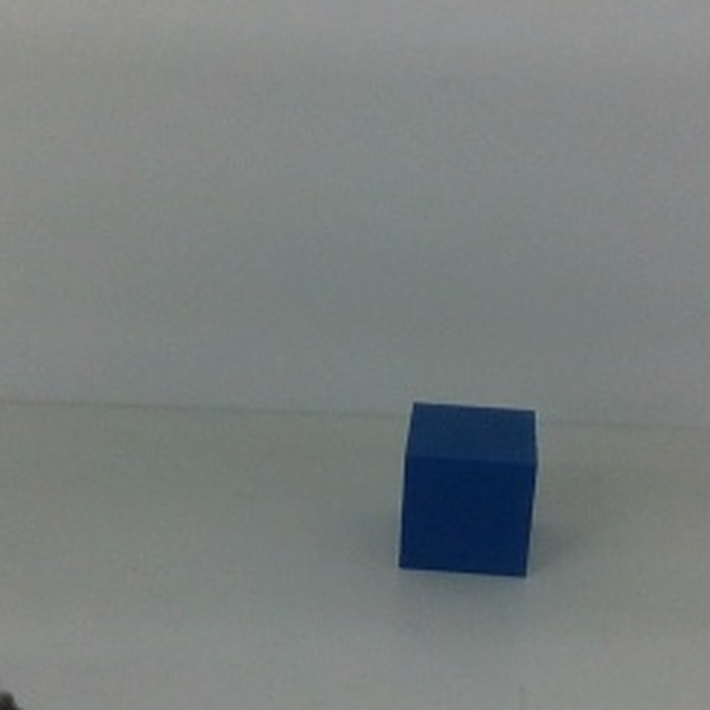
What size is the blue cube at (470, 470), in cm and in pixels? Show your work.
Physical span ~ 6.6 cm
Opposite edges: (463, 572), (475, 410)
Apparent span = sqrt((475 - 463)**2 + (572 - 410)**2) = 162 px
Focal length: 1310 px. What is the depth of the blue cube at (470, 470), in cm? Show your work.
Depth = focal length * physical span / apparent span = 1310 * 6.6 / 162 = 53.4 cm
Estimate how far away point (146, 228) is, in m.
0.617
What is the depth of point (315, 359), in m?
0.645
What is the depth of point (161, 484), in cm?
58.2
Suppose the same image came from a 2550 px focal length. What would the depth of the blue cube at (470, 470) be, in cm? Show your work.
Depth = focal length * physical span / apparent span = 2550 * 6.6 / 162 = 103.9 cm
